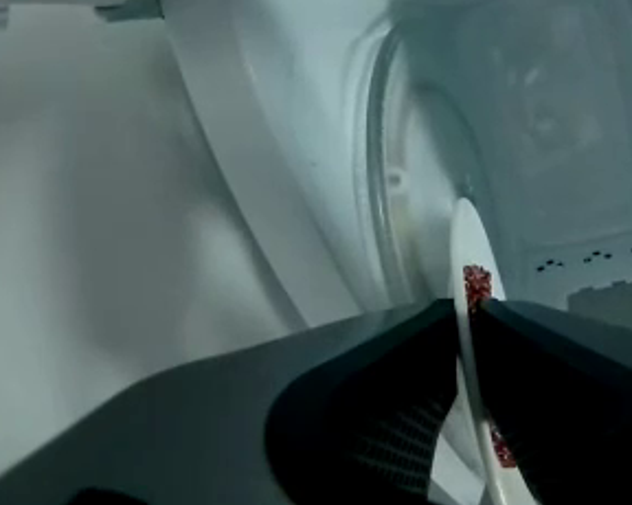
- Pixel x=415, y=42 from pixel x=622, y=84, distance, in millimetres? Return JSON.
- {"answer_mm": 209}
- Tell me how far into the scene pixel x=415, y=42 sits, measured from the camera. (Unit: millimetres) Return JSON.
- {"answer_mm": 163}
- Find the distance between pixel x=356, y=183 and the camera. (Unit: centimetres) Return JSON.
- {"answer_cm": 11.7}
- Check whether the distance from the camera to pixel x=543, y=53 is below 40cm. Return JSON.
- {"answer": true}
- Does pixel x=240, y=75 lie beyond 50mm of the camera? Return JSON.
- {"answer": true}
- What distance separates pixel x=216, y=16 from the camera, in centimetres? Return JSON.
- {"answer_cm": 8.0}
